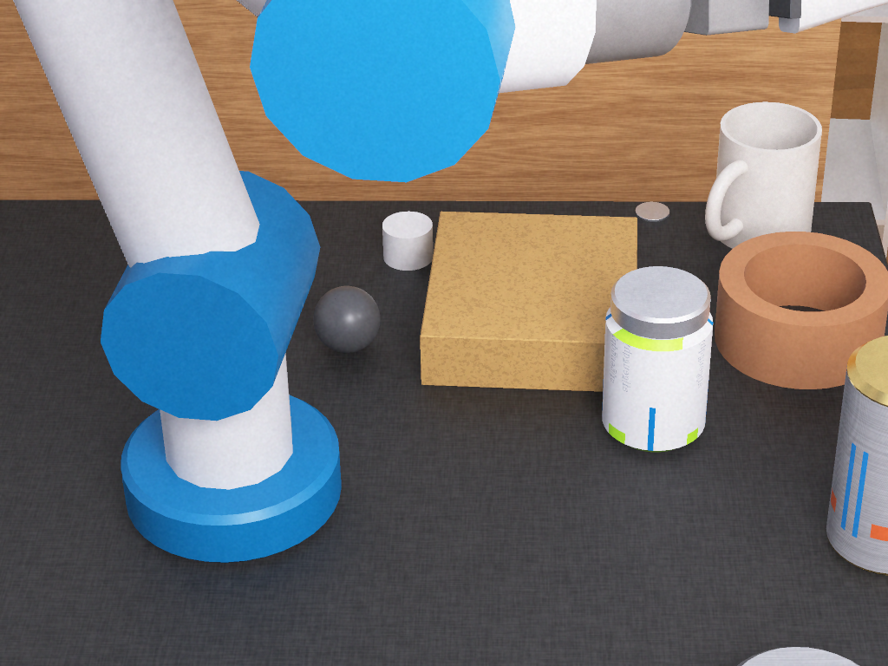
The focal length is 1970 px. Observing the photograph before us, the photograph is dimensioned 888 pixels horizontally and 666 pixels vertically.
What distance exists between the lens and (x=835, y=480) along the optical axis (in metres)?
1.080

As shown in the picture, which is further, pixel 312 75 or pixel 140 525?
pixel 140 525

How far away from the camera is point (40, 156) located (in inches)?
66.74

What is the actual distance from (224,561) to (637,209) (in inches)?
17.65

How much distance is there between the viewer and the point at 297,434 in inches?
44.86

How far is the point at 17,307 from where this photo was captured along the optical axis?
1.311 metres

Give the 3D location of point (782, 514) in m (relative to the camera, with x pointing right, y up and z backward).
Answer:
(0.194, -0.104, -1.129)

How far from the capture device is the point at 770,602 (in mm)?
1070

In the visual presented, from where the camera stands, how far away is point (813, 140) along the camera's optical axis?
1.310m

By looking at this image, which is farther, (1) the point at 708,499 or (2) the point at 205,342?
(1) the point at 708,499

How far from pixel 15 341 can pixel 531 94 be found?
1.792ft

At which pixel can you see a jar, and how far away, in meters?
(656, 359), 1.129 meters

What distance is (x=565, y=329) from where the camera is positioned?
3.984 feet

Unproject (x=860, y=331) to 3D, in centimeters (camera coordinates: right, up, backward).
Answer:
(25.5, 0.1, -120.8)

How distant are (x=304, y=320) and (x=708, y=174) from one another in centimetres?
52.0

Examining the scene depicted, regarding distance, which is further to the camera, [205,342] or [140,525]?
[140,525]

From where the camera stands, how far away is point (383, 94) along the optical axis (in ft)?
2.441

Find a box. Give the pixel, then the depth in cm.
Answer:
(522, 299), 124.1 cm

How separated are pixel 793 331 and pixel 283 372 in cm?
32.3
